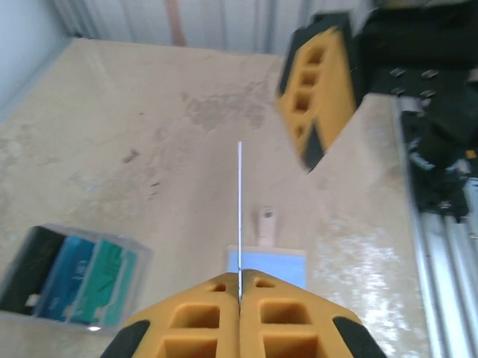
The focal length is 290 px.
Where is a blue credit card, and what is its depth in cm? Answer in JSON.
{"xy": [62, 285], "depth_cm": 31.2}
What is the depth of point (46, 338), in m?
0.332
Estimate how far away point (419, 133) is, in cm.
48.9
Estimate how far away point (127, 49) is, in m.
0.655
